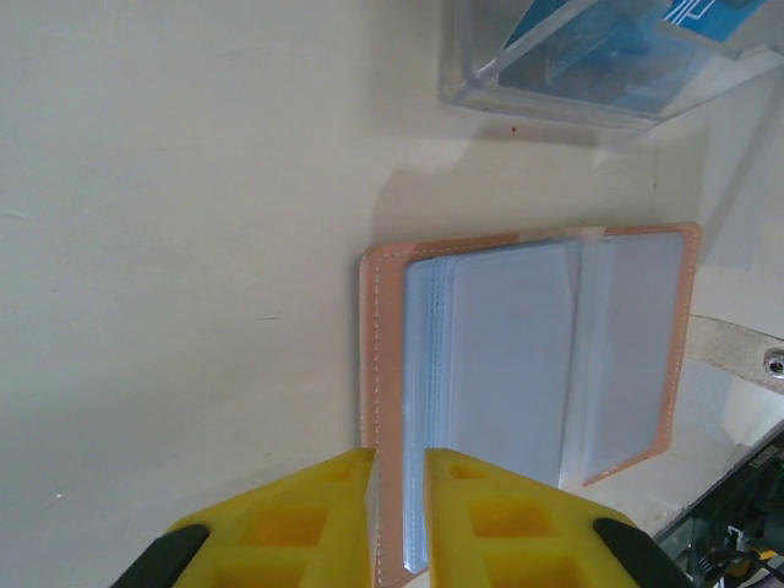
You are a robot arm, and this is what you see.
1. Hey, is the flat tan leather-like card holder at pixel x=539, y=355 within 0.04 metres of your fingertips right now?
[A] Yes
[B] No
[B] No
